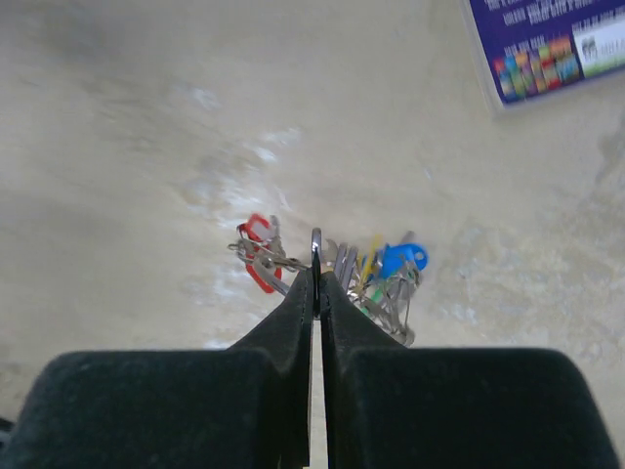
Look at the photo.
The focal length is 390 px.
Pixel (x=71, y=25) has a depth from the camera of 333 mm.
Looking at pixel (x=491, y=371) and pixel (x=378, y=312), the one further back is pixel (x=378, y=312).
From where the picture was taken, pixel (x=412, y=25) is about 287 mm away.
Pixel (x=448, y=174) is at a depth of 291 mm.
